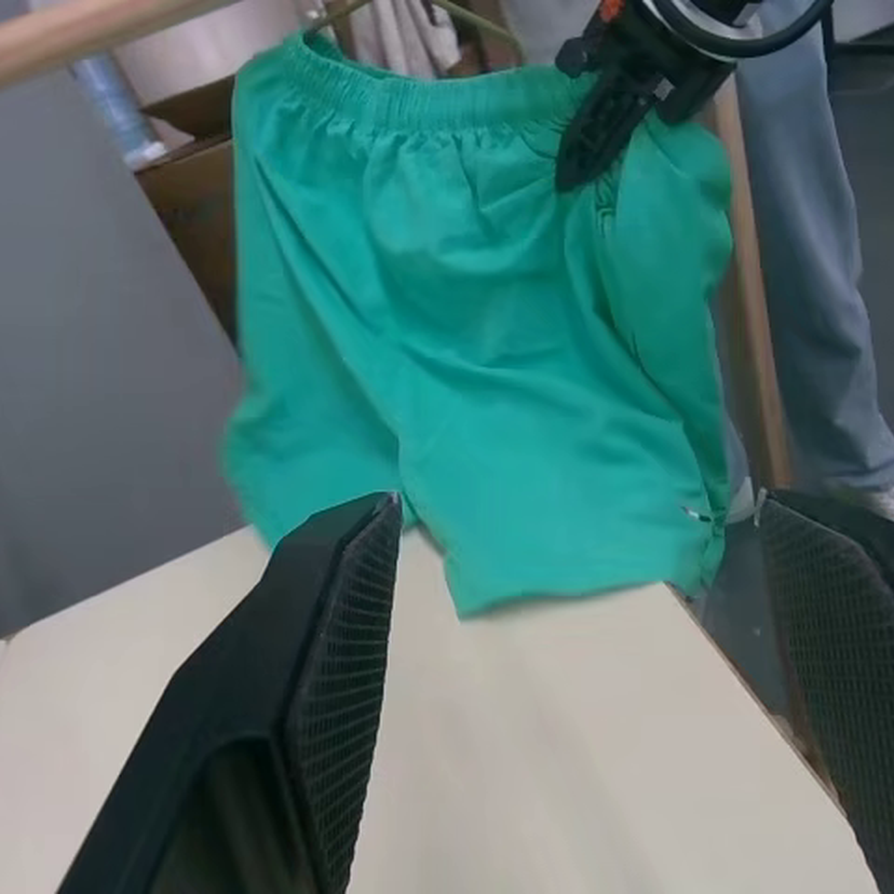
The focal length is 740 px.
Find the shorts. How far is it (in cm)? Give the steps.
Location: (468, 317)
Edge pixels: (474, 615), (486, 75)
Size in the image = sqrt((486 - 474)**2 + (615 - 75)**2) = 540 px
True size ~ 29.7 cm
Distance = focal length * true size / size in the image = 740 * 29.7 / 540 = 40.7 cm
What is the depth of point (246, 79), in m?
0.424
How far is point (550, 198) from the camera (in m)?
0.421
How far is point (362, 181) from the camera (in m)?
0.432
